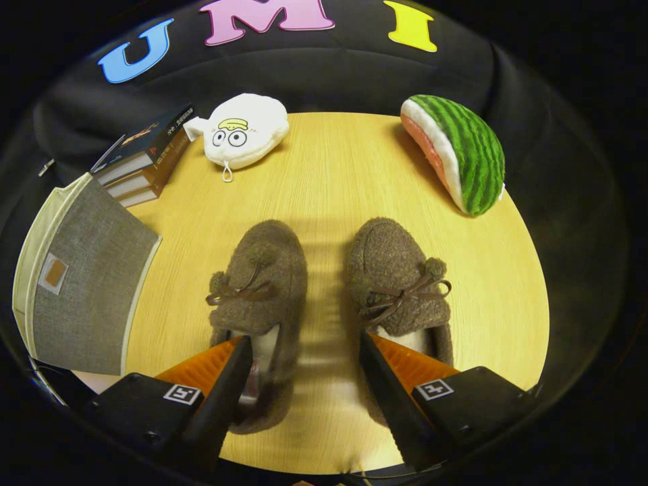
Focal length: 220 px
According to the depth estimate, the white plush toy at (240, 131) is two hundred ninety-four millimetres from the camera.
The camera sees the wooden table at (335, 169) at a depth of three hundred forty-five millimetres.
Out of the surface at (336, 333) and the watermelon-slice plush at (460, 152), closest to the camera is the surface at (336, 333).
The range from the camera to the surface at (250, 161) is three hundred thirty-nine millimetres.
